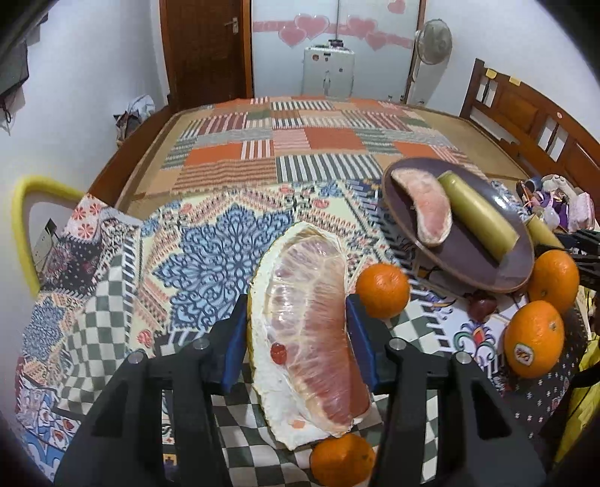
What's the camera depth reading for point [219, 204]? Report lengths in centimeters. Return JSON.

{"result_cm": 22.5}

I'd like the distance from the camera to point [438, 92]. Report lengths in centimeters. Return JSON.

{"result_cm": 139.9}

From where the camera sits, does point [426, 150] lie nearer than point [194, 188]? Return JSON.

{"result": false}

What depth does the camera see point [279, 139] at? Report lengths in centimeters. Return JSON.

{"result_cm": 69.7}

Point [243, 287] is how far from the camera? Report lengths in centimeters. Return JSON.

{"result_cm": 16.4}

